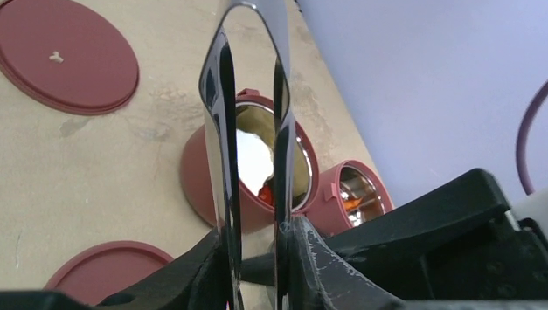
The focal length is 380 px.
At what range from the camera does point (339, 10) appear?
858 mm

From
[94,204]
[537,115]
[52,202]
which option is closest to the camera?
[52,202]

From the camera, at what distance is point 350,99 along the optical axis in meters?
0.863

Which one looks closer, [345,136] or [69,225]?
[69,225]

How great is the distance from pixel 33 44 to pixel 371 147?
2.165ft

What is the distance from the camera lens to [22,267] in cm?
29.5

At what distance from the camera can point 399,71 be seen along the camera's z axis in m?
0.783

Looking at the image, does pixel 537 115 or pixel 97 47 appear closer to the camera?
pixel 97 47

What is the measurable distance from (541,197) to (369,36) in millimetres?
718

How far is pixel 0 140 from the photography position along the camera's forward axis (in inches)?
12.71

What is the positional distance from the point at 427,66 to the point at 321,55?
9.95 inches

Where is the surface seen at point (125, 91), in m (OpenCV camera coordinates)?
(-0.163, -0.070, 0.420)

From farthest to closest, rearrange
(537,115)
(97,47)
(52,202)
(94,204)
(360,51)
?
(360,51) > (537,115) > (97,47) > (94,204) > (52,202)

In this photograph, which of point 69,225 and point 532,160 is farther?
point 532,160

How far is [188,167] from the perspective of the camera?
41.6 cm

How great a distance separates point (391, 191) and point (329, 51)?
355mm

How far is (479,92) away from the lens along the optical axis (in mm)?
693

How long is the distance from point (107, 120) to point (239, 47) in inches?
11.44

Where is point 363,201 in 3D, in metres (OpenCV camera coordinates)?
(0.147, 0.076, 0.617)

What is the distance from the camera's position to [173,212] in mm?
408

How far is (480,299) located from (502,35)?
0.655m

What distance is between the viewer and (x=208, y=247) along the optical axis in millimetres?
107

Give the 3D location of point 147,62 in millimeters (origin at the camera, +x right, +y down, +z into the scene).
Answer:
(-157, -115, 472)
